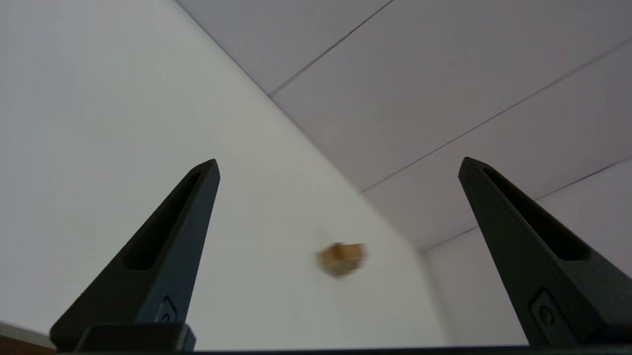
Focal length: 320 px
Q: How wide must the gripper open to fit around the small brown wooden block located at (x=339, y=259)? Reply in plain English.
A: I'd put it at 7.3 centimeters.
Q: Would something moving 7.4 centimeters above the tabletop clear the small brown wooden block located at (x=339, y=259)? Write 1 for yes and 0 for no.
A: 1
